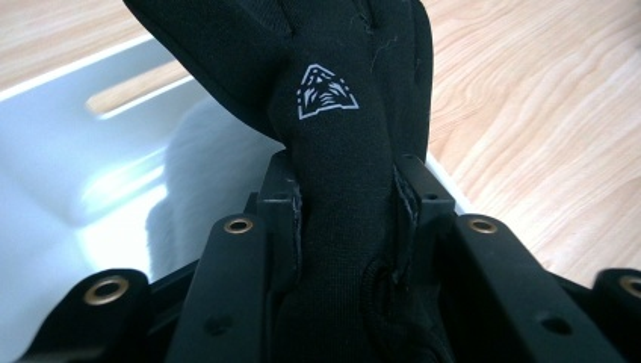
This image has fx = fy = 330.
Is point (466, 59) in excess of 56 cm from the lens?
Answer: no
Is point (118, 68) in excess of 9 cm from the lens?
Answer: yes
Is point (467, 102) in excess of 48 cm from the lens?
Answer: no
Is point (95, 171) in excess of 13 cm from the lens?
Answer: yes
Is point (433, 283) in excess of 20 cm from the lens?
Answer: no
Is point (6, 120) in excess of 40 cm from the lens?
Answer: no
